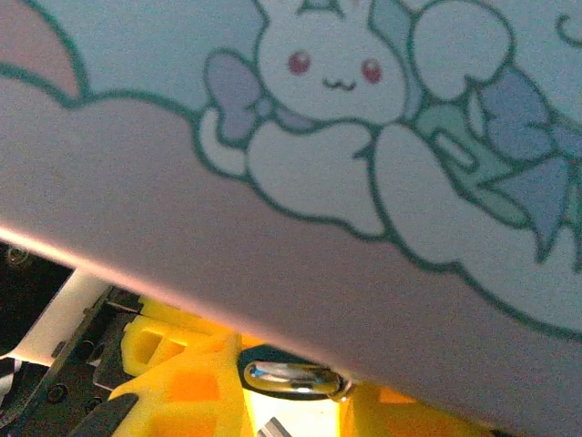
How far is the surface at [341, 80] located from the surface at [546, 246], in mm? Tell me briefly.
Approximately 37 millimetres.

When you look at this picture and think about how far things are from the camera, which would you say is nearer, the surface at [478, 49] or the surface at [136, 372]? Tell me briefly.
The surface at [478, 49], by the look of it.

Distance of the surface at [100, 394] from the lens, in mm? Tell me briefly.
Approximately 130 millimetres.

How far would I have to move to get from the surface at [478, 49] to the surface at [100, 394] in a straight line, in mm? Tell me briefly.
roughly 154 millimetres

